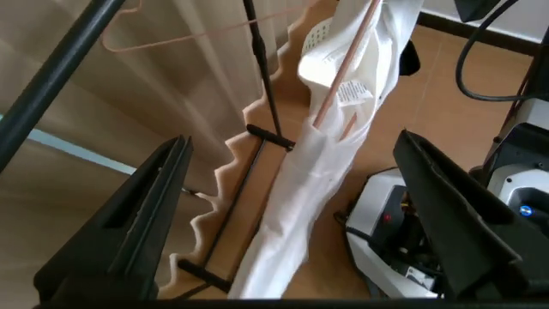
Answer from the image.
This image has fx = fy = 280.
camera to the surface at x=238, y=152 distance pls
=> About 57.3 in.
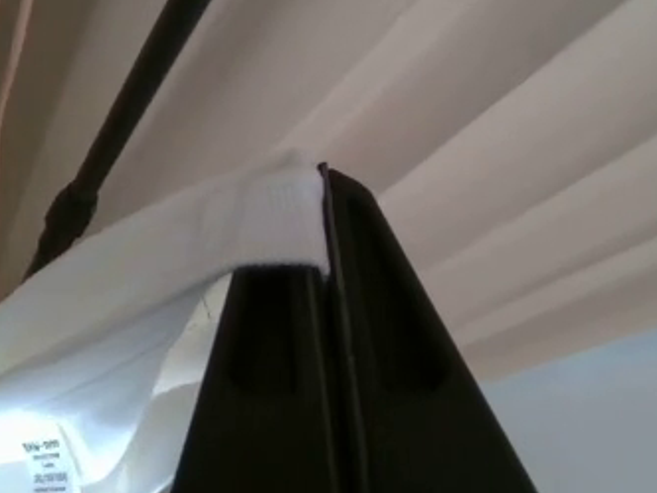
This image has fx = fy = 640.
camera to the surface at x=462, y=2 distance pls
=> About 21.3 in.
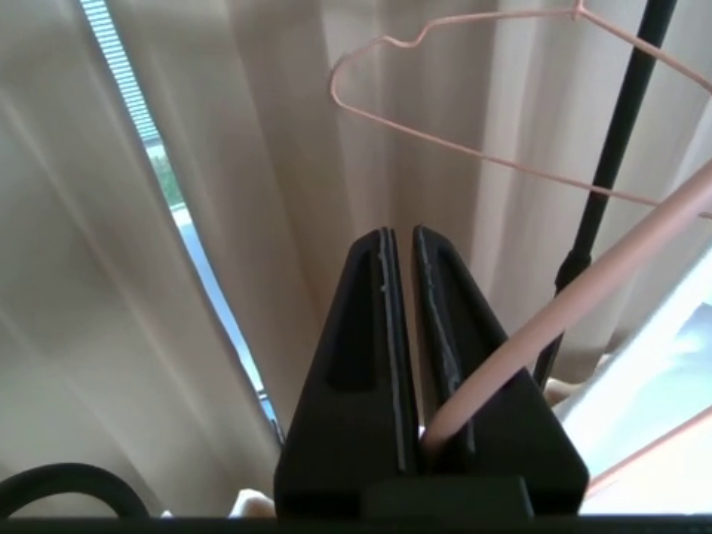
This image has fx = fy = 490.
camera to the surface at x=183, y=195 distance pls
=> About 21.7 in.
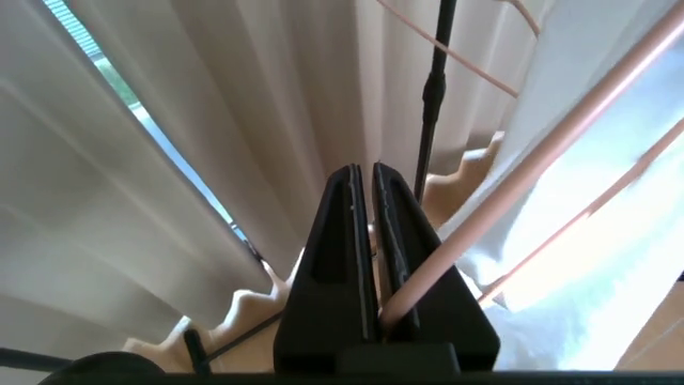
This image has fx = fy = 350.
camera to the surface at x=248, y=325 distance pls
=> About 45.6 in.
